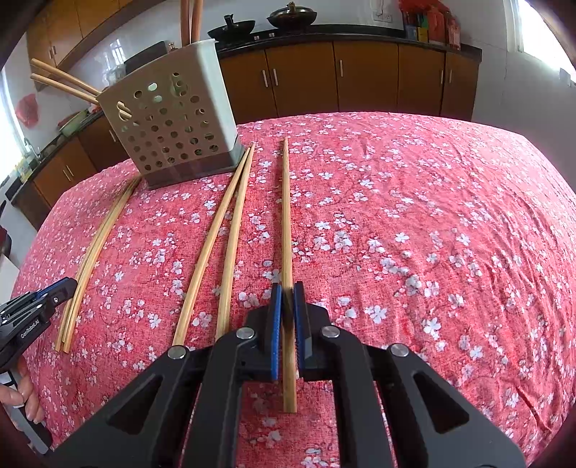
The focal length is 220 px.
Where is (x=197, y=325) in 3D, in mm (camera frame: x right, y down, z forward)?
(-57, 58, 125)

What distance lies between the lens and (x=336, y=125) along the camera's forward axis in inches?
10.74

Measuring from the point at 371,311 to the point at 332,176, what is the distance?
5.14 inches

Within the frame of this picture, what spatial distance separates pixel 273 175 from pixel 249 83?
117.8 centimetres

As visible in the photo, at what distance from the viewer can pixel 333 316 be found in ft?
0.39

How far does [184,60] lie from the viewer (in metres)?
0.13

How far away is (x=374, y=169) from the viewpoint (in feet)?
0.66

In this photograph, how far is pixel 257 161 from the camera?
0.778 ft

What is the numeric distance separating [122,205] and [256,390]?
267 millimetres

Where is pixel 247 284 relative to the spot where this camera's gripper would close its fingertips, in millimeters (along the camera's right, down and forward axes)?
(-28, -3, 13)

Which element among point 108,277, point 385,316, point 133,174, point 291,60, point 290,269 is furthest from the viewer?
point 291,60

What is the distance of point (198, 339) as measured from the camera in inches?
4.68

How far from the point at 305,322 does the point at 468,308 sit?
112 millimetres

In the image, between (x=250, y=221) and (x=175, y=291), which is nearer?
(x=175, y=291)

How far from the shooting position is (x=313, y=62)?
3.189 feet

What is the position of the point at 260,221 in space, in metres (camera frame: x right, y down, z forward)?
(-0.021, -0.010, 0.175)

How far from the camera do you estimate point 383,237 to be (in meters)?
0.15

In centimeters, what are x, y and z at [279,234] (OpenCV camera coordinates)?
(-0.6, 0.0, 16.4)

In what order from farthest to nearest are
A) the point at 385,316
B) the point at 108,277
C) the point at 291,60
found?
the point at 291,60 > the point at 108,277 > the point at 385,316

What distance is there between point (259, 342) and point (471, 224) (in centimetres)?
18.7

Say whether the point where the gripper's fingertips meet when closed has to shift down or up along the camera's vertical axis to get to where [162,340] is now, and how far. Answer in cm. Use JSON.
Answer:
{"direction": "down", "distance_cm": 3.5}

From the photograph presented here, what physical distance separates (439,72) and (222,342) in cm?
174.2

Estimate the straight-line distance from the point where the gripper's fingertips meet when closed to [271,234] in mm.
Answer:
53

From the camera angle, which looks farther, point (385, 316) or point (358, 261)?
point (358, 261)

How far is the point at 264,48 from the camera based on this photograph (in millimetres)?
889

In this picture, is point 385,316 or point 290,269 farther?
point 290,269

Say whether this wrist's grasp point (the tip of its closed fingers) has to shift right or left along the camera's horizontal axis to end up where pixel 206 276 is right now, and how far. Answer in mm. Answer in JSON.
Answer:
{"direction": "left", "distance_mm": 59}
